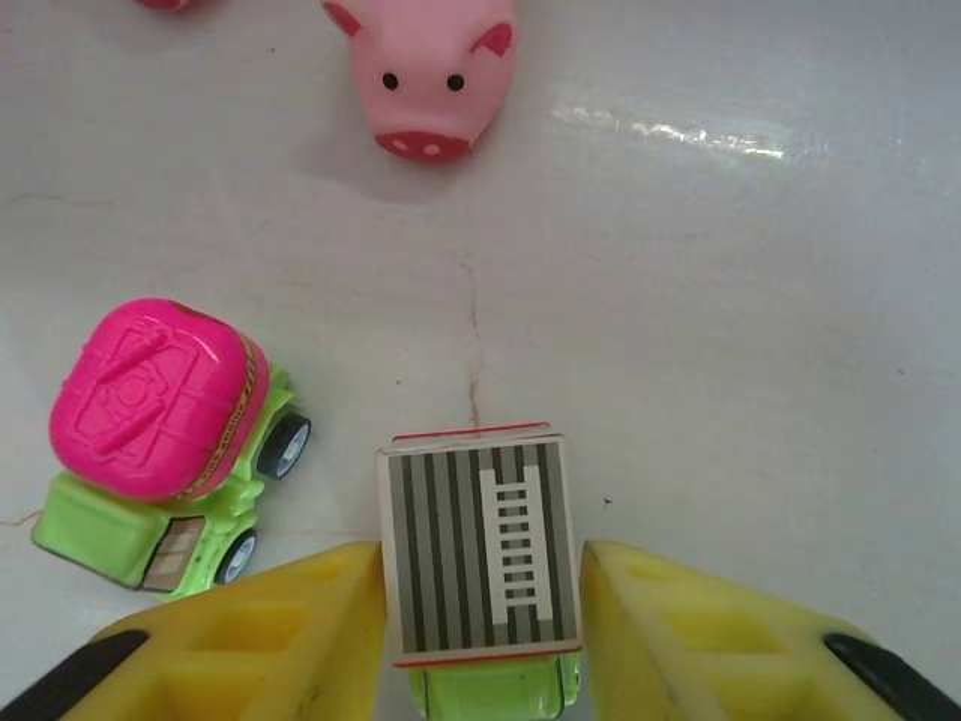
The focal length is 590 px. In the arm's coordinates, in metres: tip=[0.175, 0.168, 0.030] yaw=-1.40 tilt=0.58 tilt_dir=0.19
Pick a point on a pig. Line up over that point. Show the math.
Pig: pixel (425, 68)
Spot straight below the gripper: (486, 571)
Error right in the picture: about -0.010 m
Error up in the picture: about 0.083 m
Picture right, in the arm's axes = (cos(yaw), sin(yaw)) = (cos(-1.40), sin(-1.40)) = (0.170, -0.985)
Picture up, in the arm's axes = (-sin(yaw), cos(yaw)) = (0.985, 0.170)
Move = error right * picture right + error up * picture up = -0.010 * (0.170, -0.985) + 0.083 * (0.985, 0.170) = (0.080, 0.024) m
Target = tip + move = (0.175, 0.168) + (0.080, 0.024) = (0.255, 0.192) m
Distance to move = sqrt(0.080^2 + 0.024^2) = 0.084 m
Lined up before the move (within 0.02 m)? 0.084 >= 0.02, so no
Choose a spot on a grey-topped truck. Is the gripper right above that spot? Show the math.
Grey-topped truck: pixel (478, 517)
Spot straight below the gripper: (486, 571)
Error right in the picture: about -0.001 m
Error up in the picture: about 0.011 m
Picture right, in the arm's axes = (cos(yaw), sin(yaw)) = (cos(-1.40), sin(-1.40)) = (0.170, -0.985)
Picture up, in the arm's axes = (-sin(yaw), cos(yaw)) = (0.985, 0.170)
Move = error right * picture right + error up * picture up = -0.001 * (0.170, -0.985) + 0.011 * (0.985, 0.170) = (0.011, 0.003) m
Target = tip + move = (0.175, 0.168) + (0.011, 0.003) = (0.186, 0.171) m
Distance to move = sqrt(0.011^2 + 0.003^2) = 0.011 m
Lined up (within 0.02 m)? 0.011 < 0.02, so yes
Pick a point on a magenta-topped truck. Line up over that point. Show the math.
Magenta-topped truck: pixel (150, 398)
Spot straight below the gripper: (486, 571)
Error right in the picture: about -0.048 m
Error up in the picture: about 0.027 m
Picture right, in the arm's axes = (cos(yaw), sin(yaw)) = (cos(-1.40), sin(-1.40)) = (0.170, -0.985)
Picture up, in the arm's axes = (-sin(yaw), cos(yaw)) = (0.985, 0.170)
Move = error right * picture right + error up * picture up = -0.048 * (0.170, -0.985) + 0.027 * (0.985, 0.170) = (0.018, 0.052) m
Target = tip + move = (0.175, 0.168) + (0.018, 0.052) = (0.193, 0.220) m
Distance to move = sqrt(0.018^2 + 0.052^2) = 0.055 m
Lined up before the move (within 0.02 m)? 0.055 >= 0.02, so no
